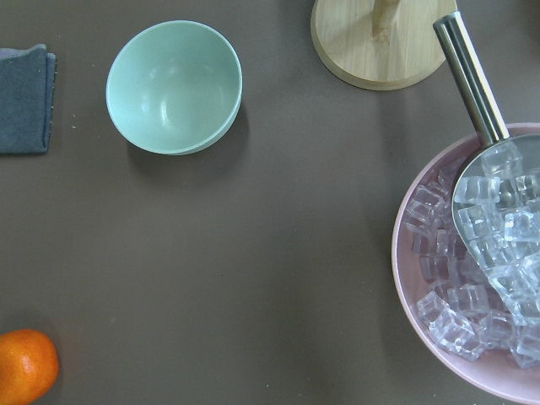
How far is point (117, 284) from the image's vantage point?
41.0 cm

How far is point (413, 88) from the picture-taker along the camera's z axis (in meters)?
0.404

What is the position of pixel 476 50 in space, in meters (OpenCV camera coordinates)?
(0.212, -0.156, 0.402)

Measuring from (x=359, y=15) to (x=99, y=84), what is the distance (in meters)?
0.298

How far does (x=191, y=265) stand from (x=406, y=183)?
23.4 cm

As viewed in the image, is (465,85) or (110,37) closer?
(465,85)

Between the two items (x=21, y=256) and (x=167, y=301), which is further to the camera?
(x=21, y=256)

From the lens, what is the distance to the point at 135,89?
1.326ft

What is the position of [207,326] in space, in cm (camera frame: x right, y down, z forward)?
(-6.4, 12.6, 39.3)

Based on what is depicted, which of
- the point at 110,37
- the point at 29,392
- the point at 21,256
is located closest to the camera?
the point at 29,392

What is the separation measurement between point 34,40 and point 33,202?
0.654 ft

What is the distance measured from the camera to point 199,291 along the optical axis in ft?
1.308

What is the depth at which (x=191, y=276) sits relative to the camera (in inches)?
15.82

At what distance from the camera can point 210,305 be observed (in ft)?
1.297

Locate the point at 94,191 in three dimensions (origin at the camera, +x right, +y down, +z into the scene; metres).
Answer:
(-0.194, -0.010, 0.428)

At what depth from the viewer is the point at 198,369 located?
38.7 cm

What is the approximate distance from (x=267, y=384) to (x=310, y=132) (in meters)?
0.255

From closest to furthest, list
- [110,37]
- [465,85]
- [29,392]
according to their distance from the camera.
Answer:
1. [465,85]
2. [29,392]
3. [110,37]

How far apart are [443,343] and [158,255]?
27.9 cm

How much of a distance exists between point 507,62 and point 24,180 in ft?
1.754

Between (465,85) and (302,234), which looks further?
(302,234)

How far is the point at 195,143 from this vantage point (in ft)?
1.334

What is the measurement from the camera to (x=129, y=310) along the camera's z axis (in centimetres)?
40.4
